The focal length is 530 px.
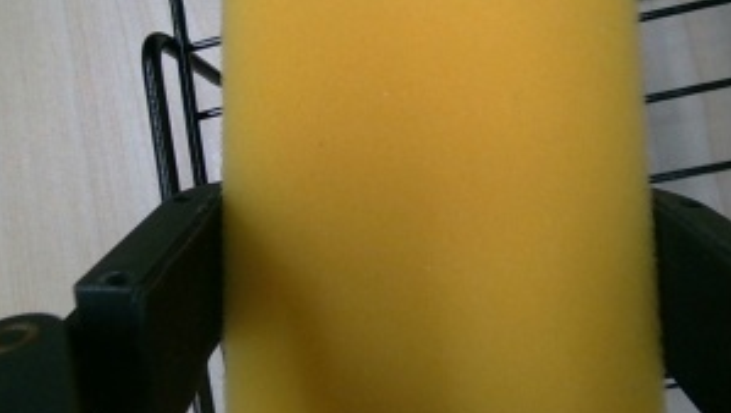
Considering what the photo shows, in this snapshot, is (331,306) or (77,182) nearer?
(331,306)

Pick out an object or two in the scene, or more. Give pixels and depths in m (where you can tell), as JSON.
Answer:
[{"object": "sponge", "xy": [431, 184], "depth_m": 0.075}, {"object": "basket wires", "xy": [160, 98]}]

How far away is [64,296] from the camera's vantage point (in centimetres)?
16.8

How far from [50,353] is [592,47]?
0.079m

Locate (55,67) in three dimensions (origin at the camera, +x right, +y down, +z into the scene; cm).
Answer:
(-10.1, -4.5, 17.0)

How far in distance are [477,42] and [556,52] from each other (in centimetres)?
1.1

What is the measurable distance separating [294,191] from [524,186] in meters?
0.032

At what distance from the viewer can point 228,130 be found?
80 mm

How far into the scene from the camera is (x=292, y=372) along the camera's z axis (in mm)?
77

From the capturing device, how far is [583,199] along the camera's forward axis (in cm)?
7.3

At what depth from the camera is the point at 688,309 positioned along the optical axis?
7.5cm

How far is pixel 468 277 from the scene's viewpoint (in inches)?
2.94

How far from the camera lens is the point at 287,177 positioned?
0.252 feet

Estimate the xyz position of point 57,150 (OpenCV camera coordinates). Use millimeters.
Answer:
(-98, -18, 169)

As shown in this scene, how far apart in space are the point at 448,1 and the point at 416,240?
0.111ft

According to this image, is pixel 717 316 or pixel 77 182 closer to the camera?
pixel 717 316

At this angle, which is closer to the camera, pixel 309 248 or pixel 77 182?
pixel 309 248

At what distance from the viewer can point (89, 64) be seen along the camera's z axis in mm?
168
